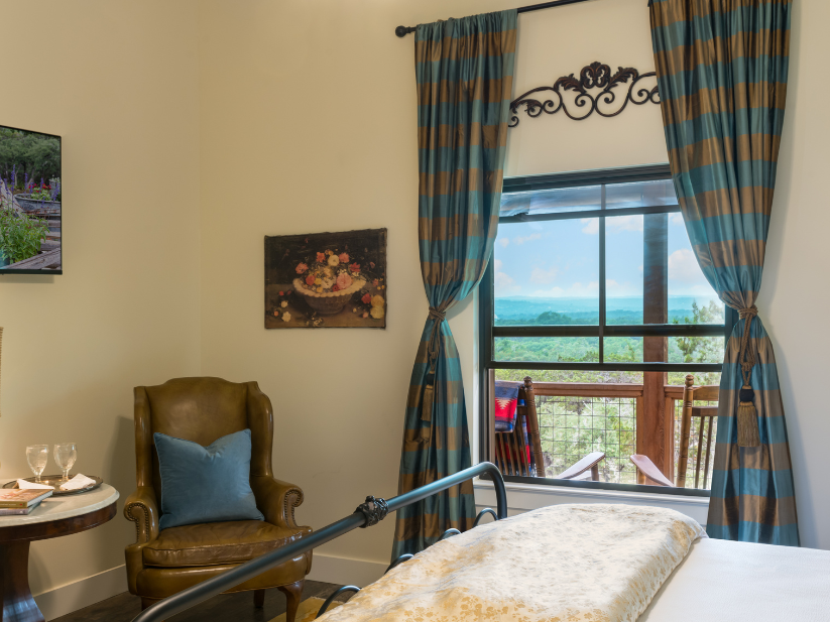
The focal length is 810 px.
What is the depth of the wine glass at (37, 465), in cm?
306.4
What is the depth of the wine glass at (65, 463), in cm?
305.9
